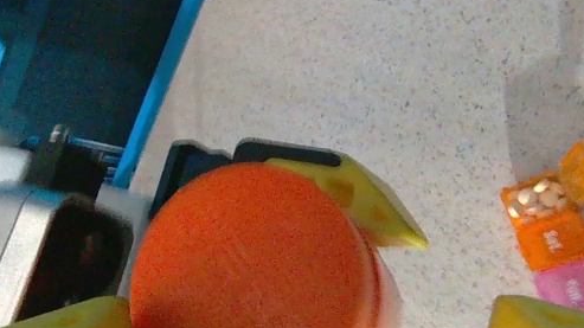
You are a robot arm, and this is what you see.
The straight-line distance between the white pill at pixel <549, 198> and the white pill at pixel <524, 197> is 1.5 cm.
